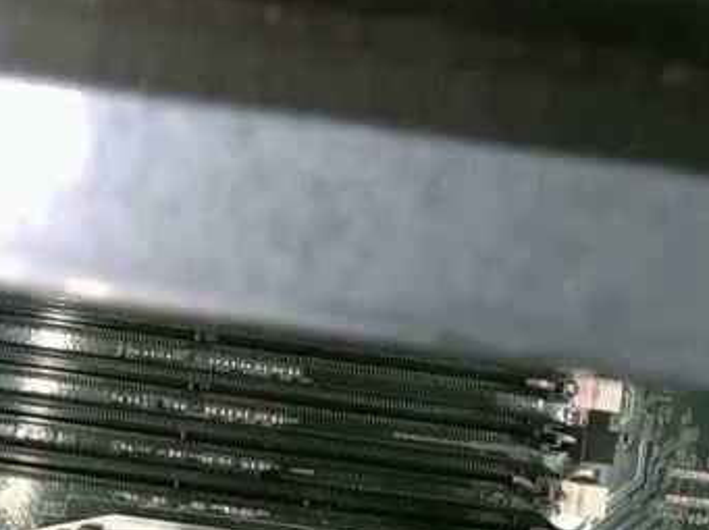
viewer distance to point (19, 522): 165 millimeters.
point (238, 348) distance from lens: 169 millimeters.
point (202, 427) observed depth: 169 millimeters.
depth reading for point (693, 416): 180 millimeters.
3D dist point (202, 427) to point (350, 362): 33 millimeters.
